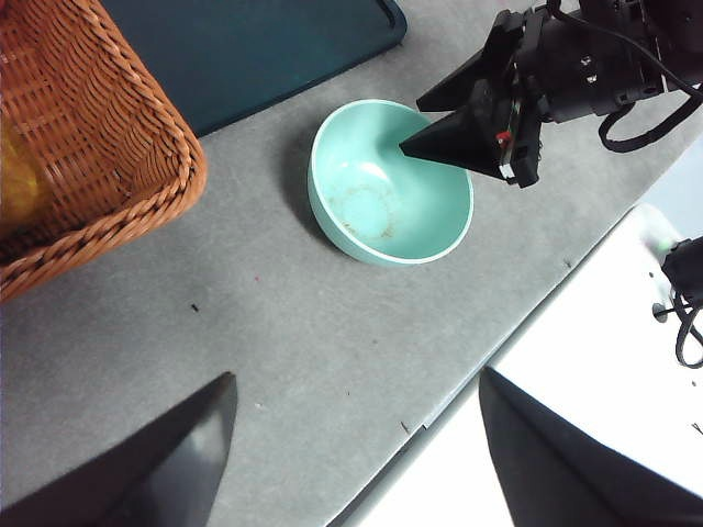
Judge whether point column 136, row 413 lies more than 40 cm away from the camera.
Nope.
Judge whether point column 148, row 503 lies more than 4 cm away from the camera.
Yep.
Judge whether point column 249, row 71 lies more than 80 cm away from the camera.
Nope.
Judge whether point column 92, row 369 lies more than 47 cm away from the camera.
Nope.
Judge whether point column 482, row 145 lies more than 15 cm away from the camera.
Yep.
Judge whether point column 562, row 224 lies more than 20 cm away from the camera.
Yep.
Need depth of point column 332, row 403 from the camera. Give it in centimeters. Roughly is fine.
32 cm.
